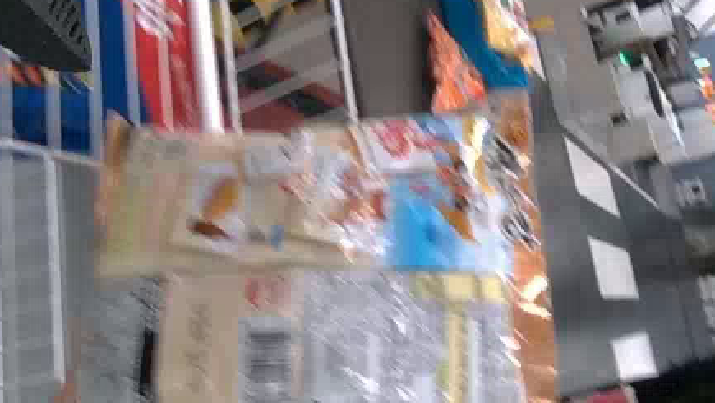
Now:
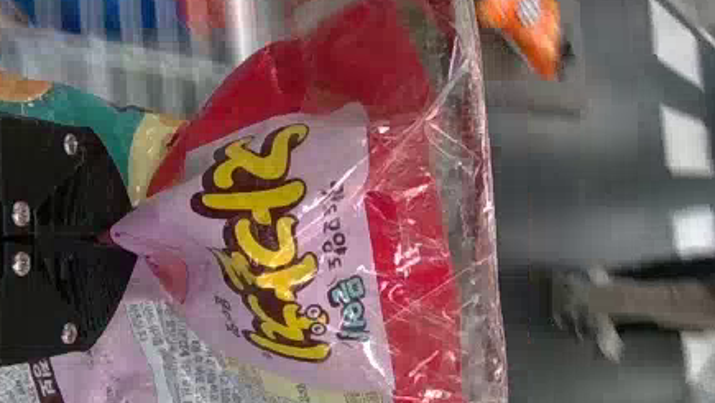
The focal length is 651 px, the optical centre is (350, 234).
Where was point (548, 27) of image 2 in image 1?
hidden
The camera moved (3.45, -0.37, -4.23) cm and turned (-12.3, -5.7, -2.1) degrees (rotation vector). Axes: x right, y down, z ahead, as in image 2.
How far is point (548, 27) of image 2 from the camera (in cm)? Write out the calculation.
In image 1: hidden, so can't triangulate
Estimated depth ~ 117.0 cm
